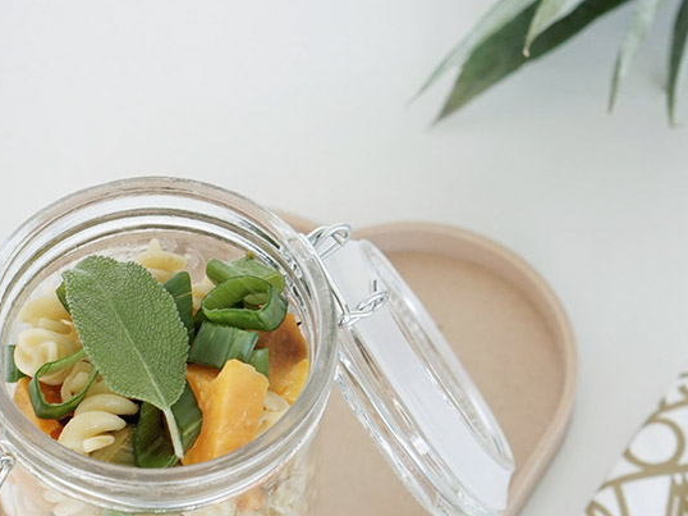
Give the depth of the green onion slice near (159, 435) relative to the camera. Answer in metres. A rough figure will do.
approx. 0.55 m
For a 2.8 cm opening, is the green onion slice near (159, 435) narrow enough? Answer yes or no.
yes
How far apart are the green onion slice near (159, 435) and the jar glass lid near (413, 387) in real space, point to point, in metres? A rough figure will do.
approx. 0.08 m
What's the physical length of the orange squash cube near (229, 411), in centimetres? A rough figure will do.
approx. 3 cm
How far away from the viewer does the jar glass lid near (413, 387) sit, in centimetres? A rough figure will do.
approx. 58 cm
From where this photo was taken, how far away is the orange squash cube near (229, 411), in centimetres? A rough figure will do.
approx. 53 cm
